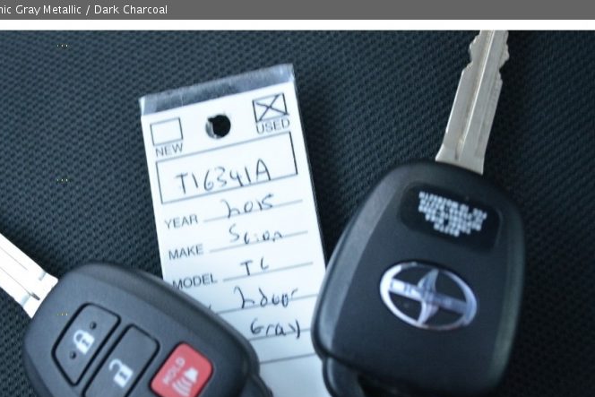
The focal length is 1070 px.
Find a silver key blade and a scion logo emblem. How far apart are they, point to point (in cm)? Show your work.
Silver key blade: pixel (475, 102), depth ≈ 26.2 cm
Scion logo emblem: pixel (427, 297), depth ≈ 23.6 cm
Gap across the image ≈ 4.9 cm
Depth gap = 26.2 - 23.6 = 2.6 cm
Distance = √(gap across the image² + depth gap²) = √(4.9² + 2.6²) = 5.5 cm
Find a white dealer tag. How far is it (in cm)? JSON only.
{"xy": [243, 221], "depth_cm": 26.7}
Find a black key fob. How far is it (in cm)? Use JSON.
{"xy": [423, 295], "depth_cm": 23.6}
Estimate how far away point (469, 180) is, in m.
0.244
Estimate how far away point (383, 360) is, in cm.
23.4
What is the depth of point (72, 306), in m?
0.251
